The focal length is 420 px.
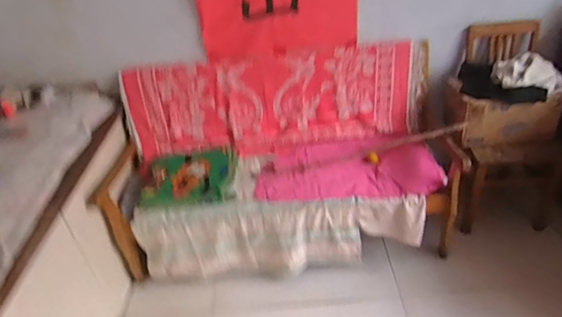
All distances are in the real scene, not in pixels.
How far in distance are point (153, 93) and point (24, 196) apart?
721mm

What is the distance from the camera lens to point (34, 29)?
5.912 feet

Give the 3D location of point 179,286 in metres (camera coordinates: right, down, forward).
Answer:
(-0.439, 0.553, 1.802)

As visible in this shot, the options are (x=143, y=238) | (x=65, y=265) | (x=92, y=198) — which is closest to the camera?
(x=65, y=265)

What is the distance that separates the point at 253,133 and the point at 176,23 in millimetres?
584

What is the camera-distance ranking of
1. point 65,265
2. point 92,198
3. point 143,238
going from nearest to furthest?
1. point 65,265
2. point 92,198
3. point 143,238

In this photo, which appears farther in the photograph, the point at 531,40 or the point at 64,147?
the point at 531,40

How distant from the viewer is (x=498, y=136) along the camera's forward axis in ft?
5.662

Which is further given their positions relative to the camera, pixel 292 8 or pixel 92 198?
pixel 292 8

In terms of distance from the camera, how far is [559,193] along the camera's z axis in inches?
72.12

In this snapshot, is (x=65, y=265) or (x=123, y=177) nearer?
(x=65, y=265)

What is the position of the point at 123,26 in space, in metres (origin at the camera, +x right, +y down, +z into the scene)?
(-0.688, -0.573, 1.815)

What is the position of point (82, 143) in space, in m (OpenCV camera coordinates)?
(-0.803, -0.061, 1.687)

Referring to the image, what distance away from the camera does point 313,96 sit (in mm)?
1917

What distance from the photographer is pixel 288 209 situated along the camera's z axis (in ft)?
5.450

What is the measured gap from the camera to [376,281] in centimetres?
174.0

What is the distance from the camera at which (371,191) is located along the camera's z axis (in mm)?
1701

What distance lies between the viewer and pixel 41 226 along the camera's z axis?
4.355 feet

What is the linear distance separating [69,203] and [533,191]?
192.1cm

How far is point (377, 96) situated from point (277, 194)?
2.124 feet

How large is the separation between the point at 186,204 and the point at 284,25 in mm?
875

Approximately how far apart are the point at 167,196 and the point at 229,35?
0.741 m

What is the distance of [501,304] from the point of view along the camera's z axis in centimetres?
168.9
